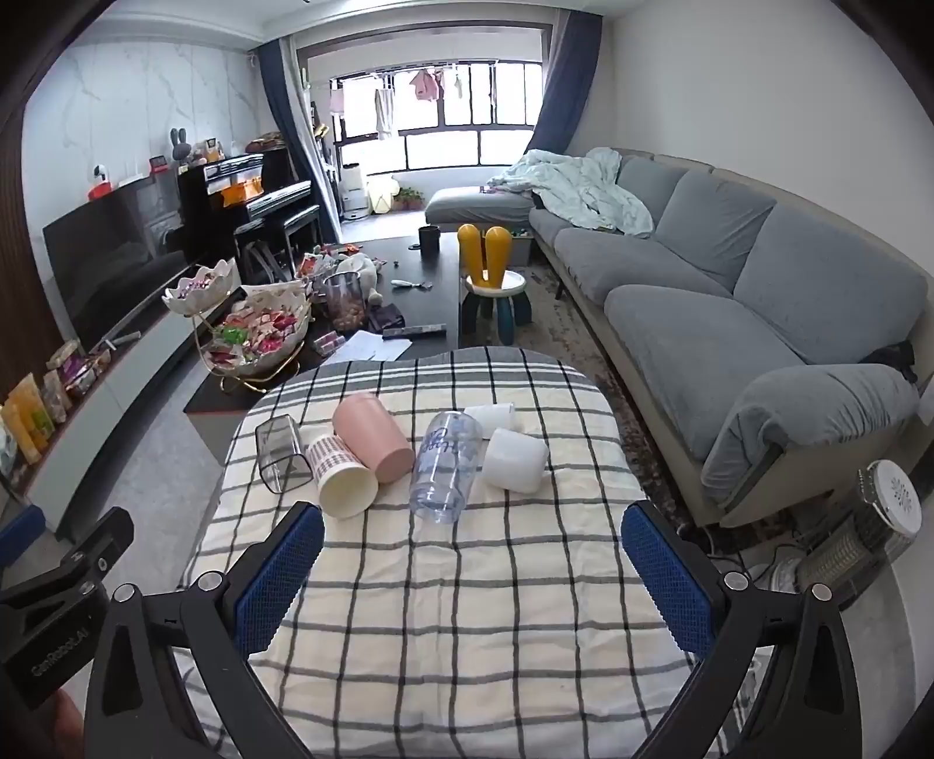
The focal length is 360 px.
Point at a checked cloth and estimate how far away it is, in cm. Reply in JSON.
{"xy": [511, 631], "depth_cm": 28.9}
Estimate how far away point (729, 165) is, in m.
1.21
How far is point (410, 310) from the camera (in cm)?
95.6
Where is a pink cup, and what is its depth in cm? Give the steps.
Pixel: (365, 425)
Opposite edges: (343, 399), (403, 474)
Size in the image = sqrt((403 - 343)^2 + (474 - 399)^2) = 96 px
Physical size ≈ 12.0 cm
Distance from the camera = focal length * physical size / size in the image = 360 * 12.0 / 96 = 45.0 cm
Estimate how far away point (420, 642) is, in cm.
28.1
